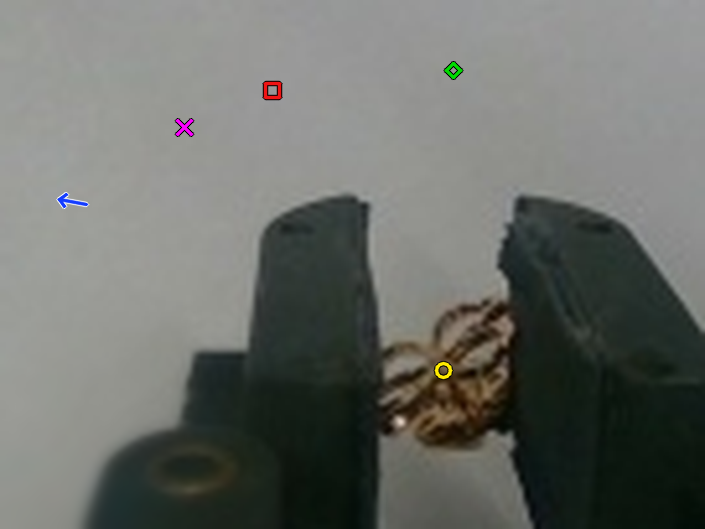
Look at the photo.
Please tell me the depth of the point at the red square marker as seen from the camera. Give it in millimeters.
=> 154 millimeters
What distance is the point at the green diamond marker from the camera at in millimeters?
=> 153 millimeters
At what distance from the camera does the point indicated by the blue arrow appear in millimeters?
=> 149 millimeters
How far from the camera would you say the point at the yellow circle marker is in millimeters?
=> 92 millimeters
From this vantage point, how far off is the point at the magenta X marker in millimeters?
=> 152 millimeters
